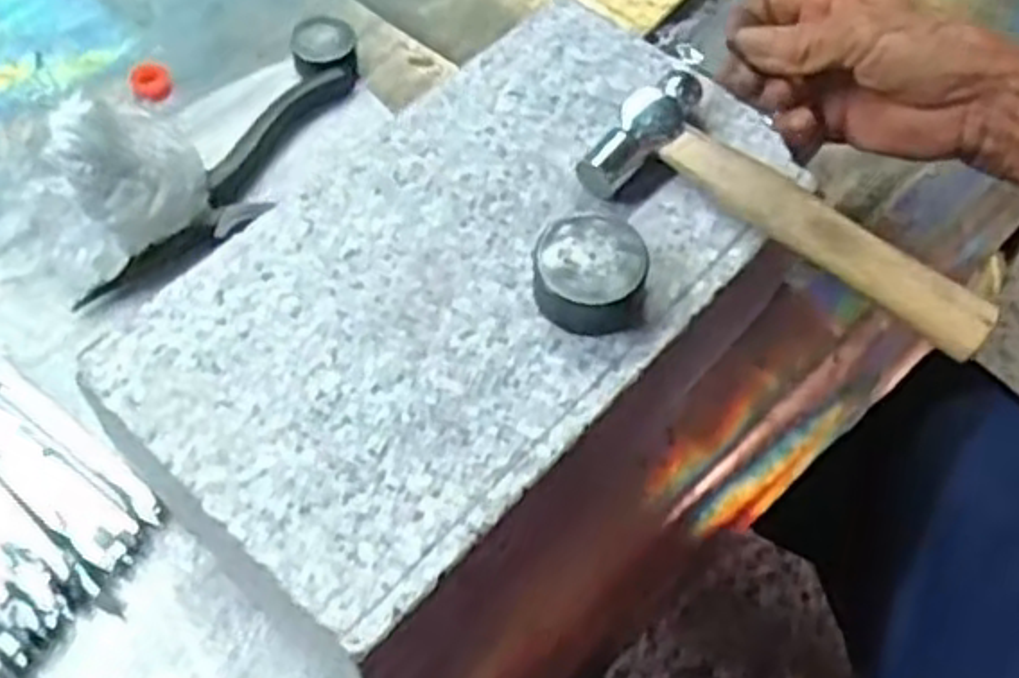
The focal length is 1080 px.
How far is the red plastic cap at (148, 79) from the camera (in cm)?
52.4
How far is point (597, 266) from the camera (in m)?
0.360
